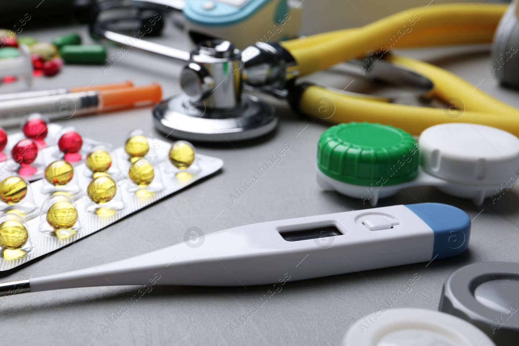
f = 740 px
The physical width of the stethoscope chest piece @ [214, 100] comes out to 0.04 m.
The green plastic cap @ [368, 154] has a depth from the camera of 0.21 m.
Seen from the camera, the blue thermometer end cap @ [445, 228] lies at a depth of 0.19 m.
Of the stethoscope chest piece @ [214, 100] and the green capsule @ [83, 54], the lower depth value goes to the stethoscope chest piece.
